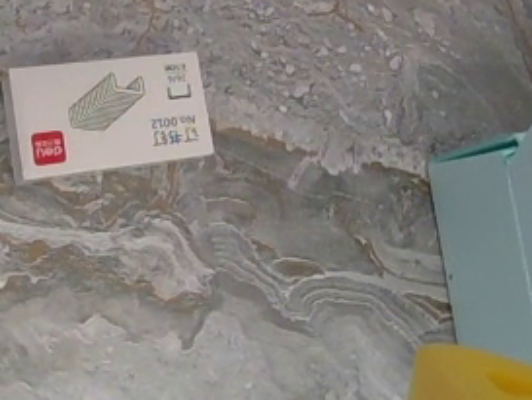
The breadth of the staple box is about 3 centimetres.
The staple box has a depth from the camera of 21 centimetres.
